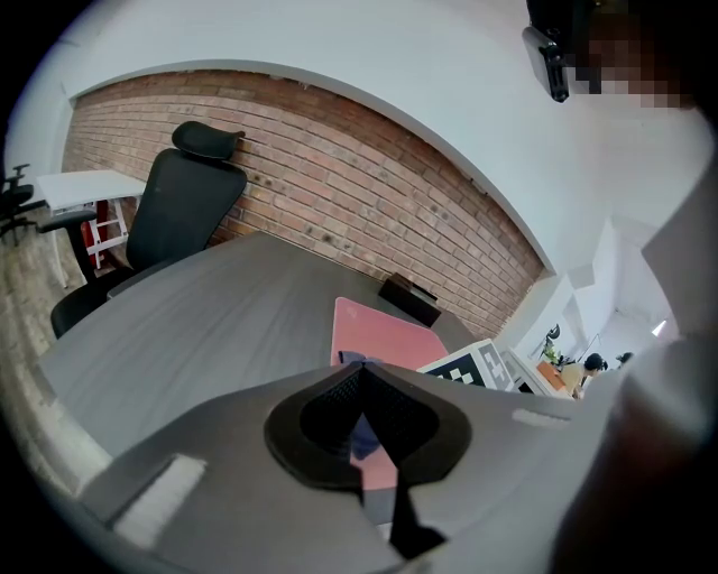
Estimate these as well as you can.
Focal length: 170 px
What's the 3D distance pixel <367, 156> to pixel <387, 257> (millimeters)?

461 millimetres

Report the depth value at pixel <260, 287>. [millimeters]

364 millimetres

Please compute the straight-line distance between pixel <479, 165> and pixel <367, 188>. [millimeters]

492 millimetres

Along the viewing direction, how far away is pixel <479, 165> (millimeters)?

531 millimetres

What's the camera depth reading for pixel <367, 156> (millimeters)?

612 millimetres

how far away is pixel <387, 257> from the camera in this shot
[millimeters]

801 millimetres

